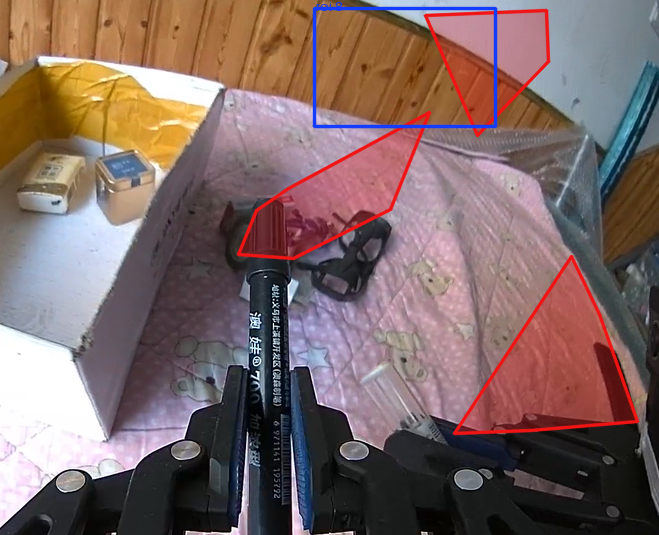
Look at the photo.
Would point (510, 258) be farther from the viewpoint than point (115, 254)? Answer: Yep.
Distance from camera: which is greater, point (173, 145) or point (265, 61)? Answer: point (265, 61)
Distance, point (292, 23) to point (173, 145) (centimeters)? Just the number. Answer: 38.6
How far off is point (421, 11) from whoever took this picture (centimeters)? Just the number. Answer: 59.0
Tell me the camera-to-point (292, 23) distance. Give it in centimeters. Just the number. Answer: 56.1
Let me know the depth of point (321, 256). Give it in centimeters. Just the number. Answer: 38.6
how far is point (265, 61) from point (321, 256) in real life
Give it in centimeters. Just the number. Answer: 43.6
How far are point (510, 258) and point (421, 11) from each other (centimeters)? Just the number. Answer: 48.5
